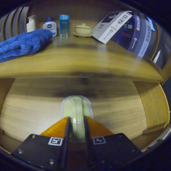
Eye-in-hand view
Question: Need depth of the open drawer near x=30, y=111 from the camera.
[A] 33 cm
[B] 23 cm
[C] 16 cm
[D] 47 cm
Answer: [C]

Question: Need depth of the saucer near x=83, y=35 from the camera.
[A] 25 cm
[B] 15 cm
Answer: [A]

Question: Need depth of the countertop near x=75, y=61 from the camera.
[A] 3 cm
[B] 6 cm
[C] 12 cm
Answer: [C]

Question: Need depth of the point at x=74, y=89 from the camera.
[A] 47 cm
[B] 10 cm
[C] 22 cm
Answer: [C]

